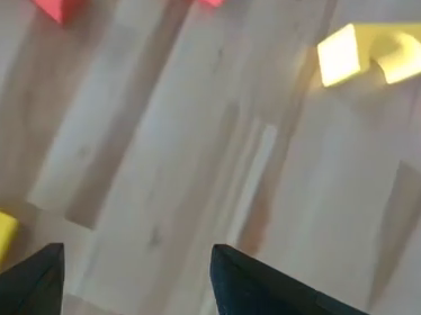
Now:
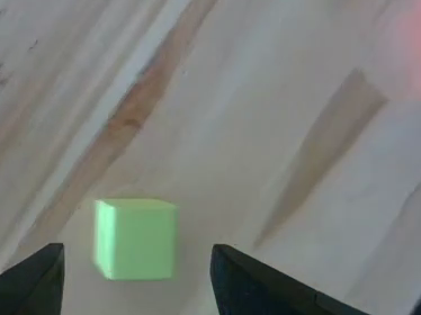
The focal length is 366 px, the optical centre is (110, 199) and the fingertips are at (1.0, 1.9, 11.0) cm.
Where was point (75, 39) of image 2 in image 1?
[201, 200]
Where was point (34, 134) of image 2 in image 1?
[187, 275]
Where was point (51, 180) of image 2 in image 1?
[205, 304]
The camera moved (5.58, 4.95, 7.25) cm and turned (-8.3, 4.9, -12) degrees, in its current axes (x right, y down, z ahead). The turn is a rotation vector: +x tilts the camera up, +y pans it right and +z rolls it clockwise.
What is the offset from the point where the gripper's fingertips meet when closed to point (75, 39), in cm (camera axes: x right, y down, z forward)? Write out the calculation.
In image 1: (201, 200)
Lens distortion: small
With the camera's turn undone = (201, 200) rotated by (8.3, -4.9, 12) degrees = (172, 163)
Disparity in y = 163 - 39 = 124 px
Pixels from centre = 163 - 199 = -36 px
Depth = (focal length × move down - pixels from centre × move ahead) / disparity = (366 × 4.95 - (-36) × 7.25) / 124 = (1811.7 - (-261)) / 124 = 2072.7 / 124 = 16.7 cm
Right of the camera = (x - centre x) × depth / focal length = (75 - 110) × 16.7 / 366 = -1.6 cm
Down from the camera = (y - centre y) × depth / focal length = (39 - 199) × 16.7 / 366 = -7.3 cm
Offset = (right, down, depth) - fingertips = (-1.6, -7.3, 16.7) - (1.0, 1.9, 11.0) = (-2.6, -9.2, 5.7) cm
Between the fingers? no
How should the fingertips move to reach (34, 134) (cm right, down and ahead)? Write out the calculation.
In image 1: (187, 275)
Lens distortion: small
With the camera's turn undone = (187, 275) rotated by (8.3, -4.9, 12) degrees = (142, 231)
Disparity in x = 142 - 34 = 108 px
Pixels from centre = 142 - 110 = 32 px
Depth = (focal length × move right - pixels from centre × move ahead) / disparity = (366 × 5.58 - 32 × 7.25) / 108 = (2042.28 - 232) / 108 = 1810.28 / 108 = 16.8 cm
Right of the camera = (x - centre x) × depth / focal length = (34 - 110) × 16.8 / 366 = -3.5 cm
Down from the camera = (y - centre y) × depth / focal length = (134 - 199) × 16.8 / 366 = -3.0 cm
Offset = (right, down, depth) - fingertips = (-3.5, -3.0, 16.8) - (1.0, 1.9, 11.0) = (-4.5, -4.9, 5.8) cm
Between the fingers? no
